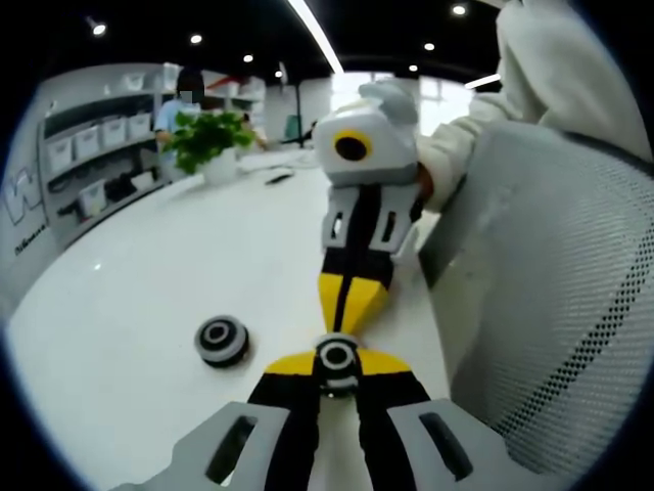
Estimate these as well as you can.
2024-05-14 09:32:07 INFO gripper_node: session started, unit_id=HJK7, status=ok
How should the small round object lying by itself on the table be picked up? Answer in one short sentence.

Grip it gently by its sides, with the jaws either side of it.

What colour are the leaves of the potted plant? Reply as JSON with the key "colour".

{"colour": "green"}

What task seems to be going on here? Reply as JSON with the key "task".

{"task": "using two grippers to handle a small round part over a white table"}

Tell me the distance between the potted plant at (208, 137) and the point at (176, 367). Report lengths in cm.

They're about 71.2 cm apart.

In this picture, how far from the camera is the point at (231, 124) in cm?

59.7 cm.

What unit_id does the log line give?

The unit_id is HJK7.

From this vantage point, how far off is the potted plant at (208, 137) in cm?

Close to 56.8 cm.

